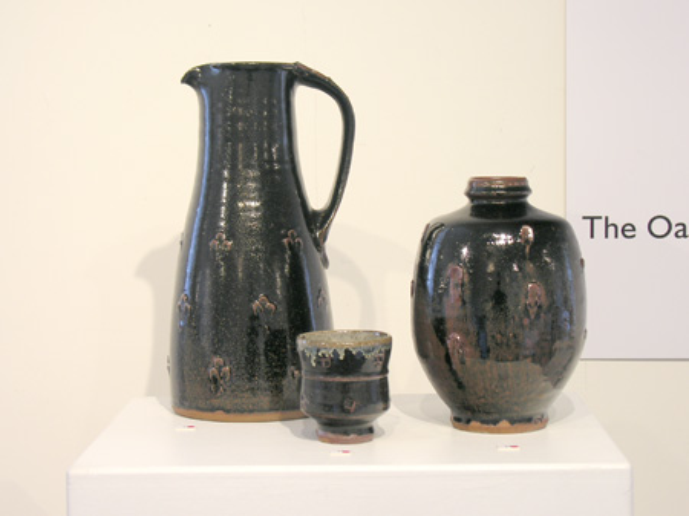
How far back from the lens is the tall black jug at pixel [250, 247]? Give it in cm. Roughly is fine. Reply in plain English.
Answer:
144 centimeters from the camera.
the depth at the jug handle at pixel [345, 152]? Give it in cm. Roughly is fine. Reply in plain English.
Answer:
Somewhere near 150 centimeters.
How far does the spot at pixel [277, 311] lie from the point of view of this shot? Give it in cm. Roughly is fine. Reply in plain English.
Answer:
About 144 centimeters from the camera.
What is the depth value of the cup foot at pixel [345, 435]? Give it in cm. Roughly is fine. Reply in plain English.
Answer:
Looks like 138 centimeters.
